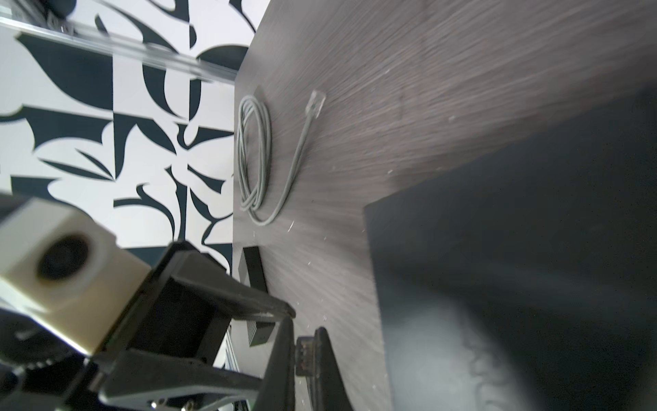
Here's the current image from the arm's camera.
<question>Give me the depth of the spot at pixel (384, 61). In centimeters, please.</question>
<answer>about 15.6 centimeters</answer>
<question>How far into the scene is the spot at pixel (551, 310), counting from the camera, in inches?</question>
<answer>about 2.6 inches</answer>
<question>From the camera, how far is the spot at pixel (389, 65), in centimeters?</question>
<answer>about 15.2 centimeters</answer>
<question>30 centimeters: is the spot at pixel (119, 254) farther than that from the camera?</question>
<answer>no</answer>
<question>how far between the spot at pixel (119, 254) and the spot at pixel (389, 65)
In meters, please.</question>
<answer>about 0.201 meters</answer>
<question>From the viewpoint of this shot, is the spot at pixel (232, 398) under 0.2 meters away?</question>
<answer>yes</answer>
